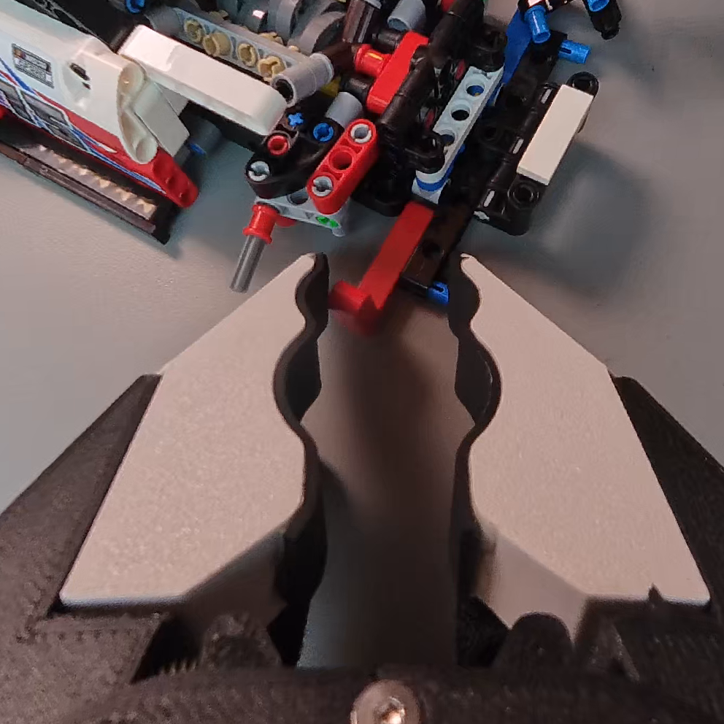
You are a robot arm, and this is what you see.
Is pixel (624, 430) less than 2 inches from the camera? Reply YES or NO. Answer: NO.
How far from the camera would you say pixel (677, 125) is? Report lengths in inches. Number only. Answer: 6.0
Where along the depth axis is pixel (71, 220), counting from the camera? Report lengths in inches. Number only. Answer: 6.8
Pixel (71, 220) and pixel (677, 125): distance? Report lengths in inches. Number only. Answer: 6.9
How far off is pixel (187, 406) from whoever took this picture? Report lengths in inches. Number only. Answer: 3.6
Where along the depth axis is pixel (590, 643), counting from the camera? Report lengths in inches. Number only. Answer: 2.6
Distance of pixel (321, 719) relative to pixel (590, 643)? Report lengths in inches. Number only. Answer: 1.2
